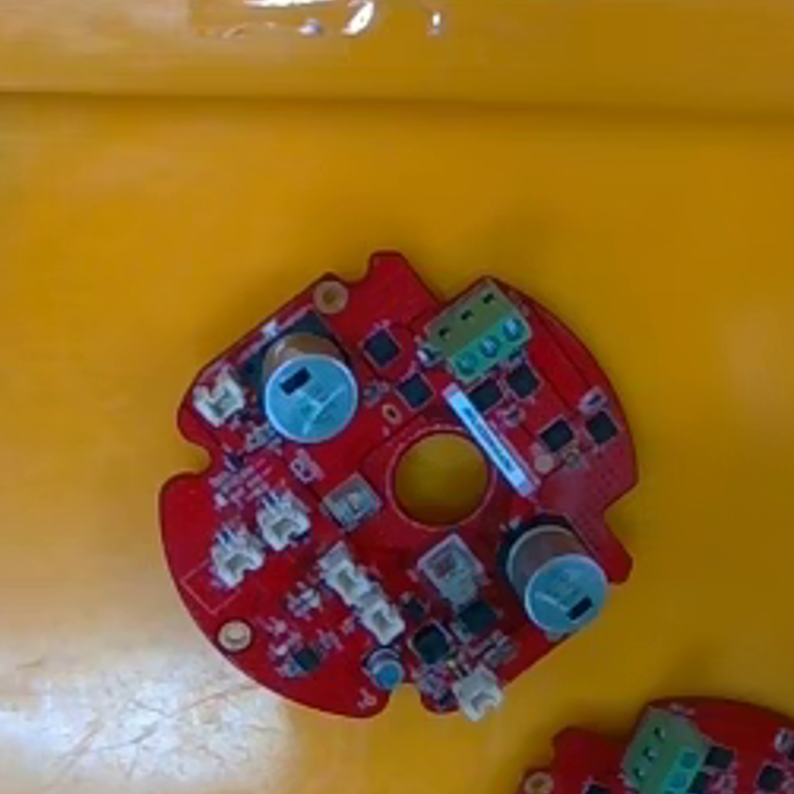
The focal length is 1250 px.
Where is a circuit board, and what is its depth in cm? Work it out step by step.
Position in the image: (302, 545)
Edges: (222, 647), (574, 339)
Size in the image = sqrt((574 - 222)**2 + (647 - 339)**2) = 468 px
Physical size ~ 9.0 cm
Depth = focal length * physical size / size in the image = 1250 * 9.0 / 468 = 24.0 cm
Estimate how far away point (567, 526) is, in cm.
24.6
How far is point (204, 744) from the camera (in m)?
0.27
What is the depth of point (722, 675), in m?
0.27
